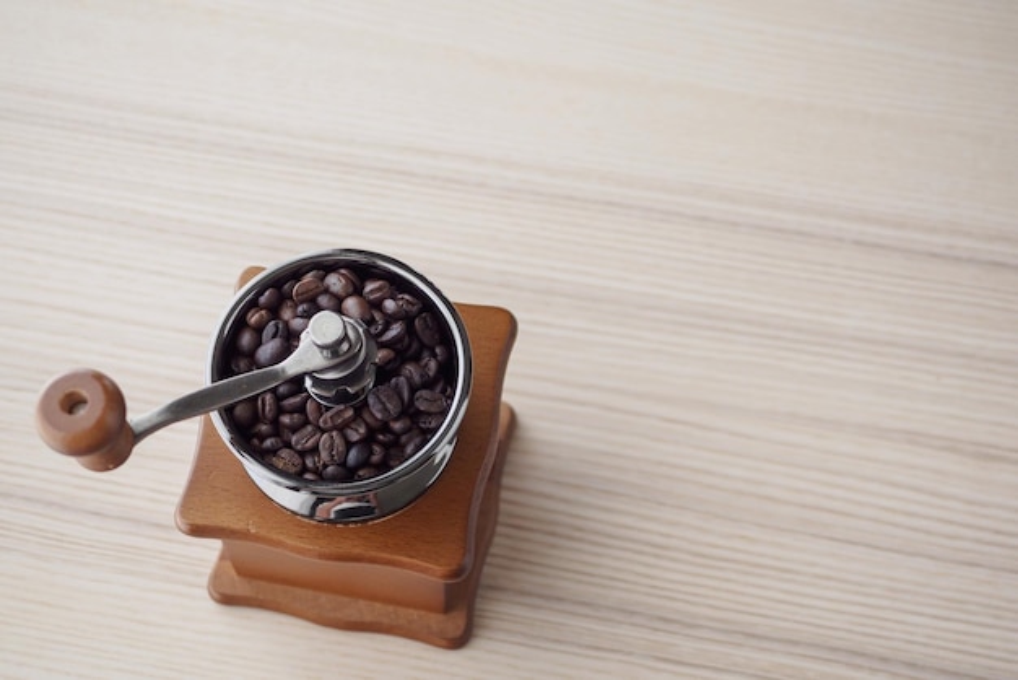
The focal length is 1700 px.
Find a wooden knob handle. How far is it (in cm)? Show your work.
Location: (85, 418)
Endpoints: (51, 381), (122, 461)
Span in pixels = √((122 - 51)² + (461 - 381)²) = 107 px
Real span ≈ 3.3 cm
Depth = focal length · real span / span in pixels = 1700 · 3.3 / 107 = 52.4 cm
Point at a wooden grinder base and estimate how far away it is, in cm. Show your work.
Location: (376, 553)
Endpoints: (210, 592), (503, 462)
Span in pixels = √((503 - 210)² + (592 - 462)²) = 321 px
Real span ≈ 12.0 cm
Depth = focal length · real span / span in pixels = 1700 · 12.0 / 321 = 63.6 cm
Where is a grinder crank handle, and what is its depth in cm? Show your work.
Location: (104, 412)
Endpoints: (39, 435), (358, 344)
Span in pixels = √((358 - 39)² + (435 - 344)²) = 332 px
Real span ≈ 10.2 cm
Depth = focal length · real span / span in pixels = 1700 · 10.2 / 332 = 52.2 cm
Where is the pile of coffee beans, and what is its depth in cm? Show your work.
Location: (358, 423)
Endpoints: (236, 427), (446, 331)
Span in pixels = √((446 - 236)² + (427 - 331)²) = 231 px
Real span ≈ 8.1 cm
Depth = focal length · real span / span in pixels = 1700 · 8.1 / 231 = 59.6 cm
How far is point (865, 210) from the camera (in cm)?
79.0
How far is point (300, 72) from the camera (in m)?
0.814
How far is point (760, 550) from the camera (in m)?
0.713
